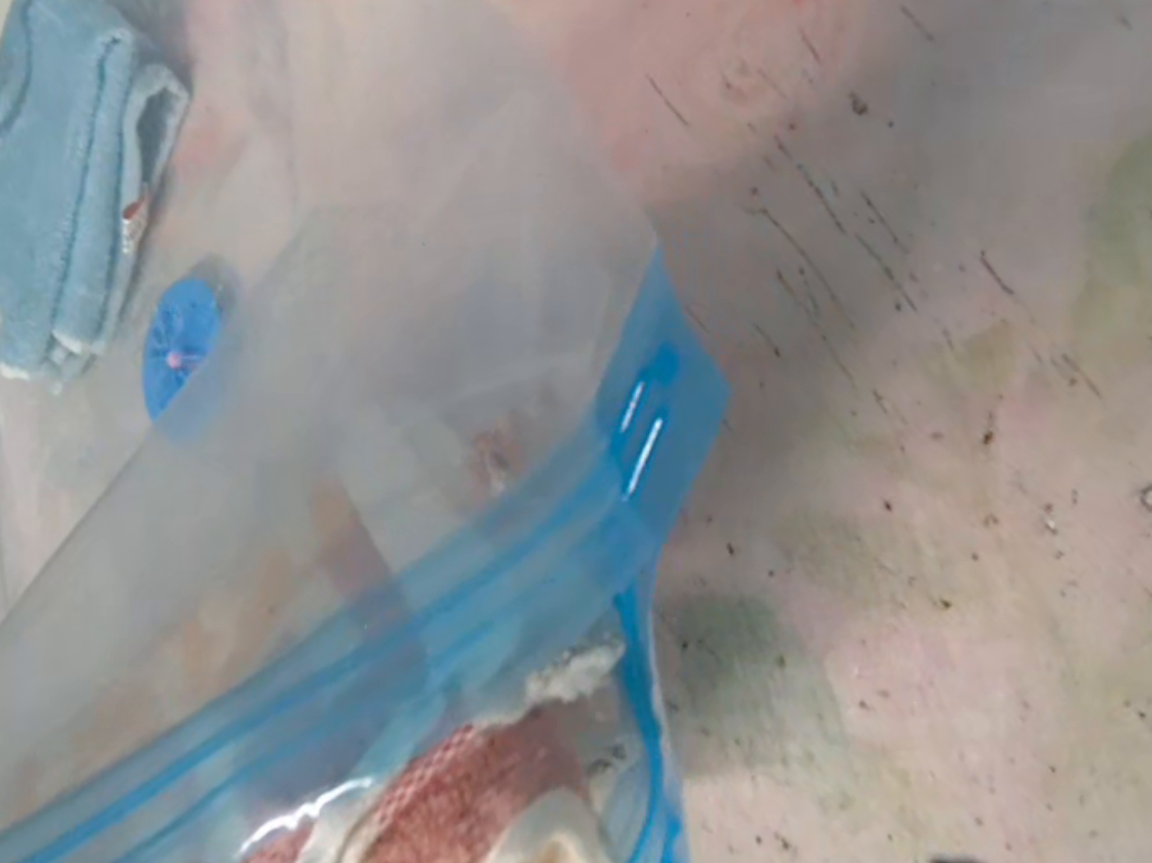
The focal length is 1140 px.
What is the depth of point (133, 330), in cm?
44.1
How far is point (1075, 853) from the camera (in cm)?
19.0
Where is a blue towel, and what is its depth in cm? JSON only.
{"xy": [78, 118], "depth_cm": 44.6}
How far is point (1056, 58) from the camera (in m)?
0.205
